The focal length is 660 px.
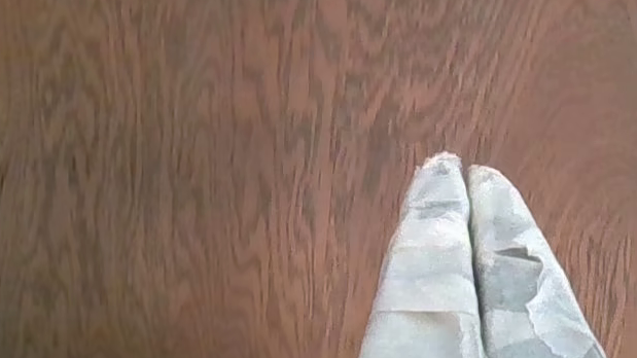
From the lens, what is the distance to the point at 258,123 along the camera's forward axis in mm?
595

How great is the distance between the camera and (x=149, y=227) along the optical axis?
0.60 metres

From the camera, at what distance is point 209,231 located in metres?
0.60

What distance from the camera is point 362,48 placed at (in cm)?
58.7

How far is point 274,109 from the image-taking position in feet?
1.95

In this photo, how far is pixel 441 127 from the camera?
22.83 inches

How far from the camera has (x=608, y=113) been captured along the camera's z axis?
567mm

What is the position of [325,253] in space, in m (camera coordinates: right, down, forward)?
(0.008, 0.067, 0.588)

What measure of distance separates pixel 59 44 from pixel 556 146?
44.6 cm

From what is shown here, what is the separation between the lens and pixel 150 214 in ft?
1.98

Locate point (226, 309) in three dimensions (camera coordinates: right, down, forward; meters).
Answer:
(-0.079, 0.116, 0.596)

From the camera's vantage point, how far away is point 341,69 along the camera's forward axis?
0.59 metres

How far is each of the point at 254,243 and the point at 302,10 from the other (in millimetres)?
208

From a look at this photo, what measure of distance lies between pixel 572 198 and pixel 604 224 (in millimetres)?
38

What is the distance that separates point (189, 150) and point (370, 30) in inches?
7.52

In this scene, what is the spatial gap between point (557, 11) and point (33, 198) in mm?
490

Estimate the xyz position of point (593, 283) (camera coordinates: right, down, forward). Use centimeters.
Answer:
(24.9, 9.4, 56.8)

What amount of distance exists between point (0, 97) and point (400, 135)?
0.35 metres
